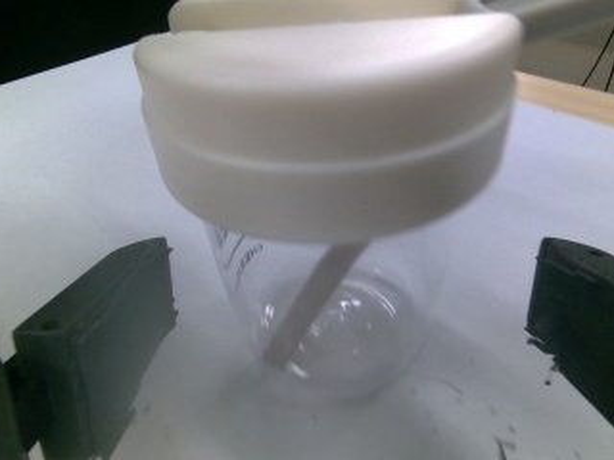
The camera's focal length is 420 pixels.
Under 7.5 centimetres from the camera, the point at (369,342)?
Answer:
no
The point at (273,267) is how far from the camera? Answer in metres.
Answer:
The range from the camera to the point at (273,267) is 0.188 metres.
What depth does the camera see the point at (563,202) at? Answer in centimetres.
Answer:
Looking through the camera, the point at (563,202) is about 20.7 centimetres away.
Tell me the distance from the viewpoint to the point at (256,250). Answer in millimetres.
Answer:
The range from the camera to the point at (256,250) is 197 millimetres.
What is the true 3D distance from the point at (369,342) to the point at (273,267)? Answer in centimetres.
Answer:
Between the point at (369,342) and the point at (273,267), the distance is 5.6 centimetres.
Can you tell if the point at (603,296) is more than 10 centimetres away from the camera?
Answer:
no
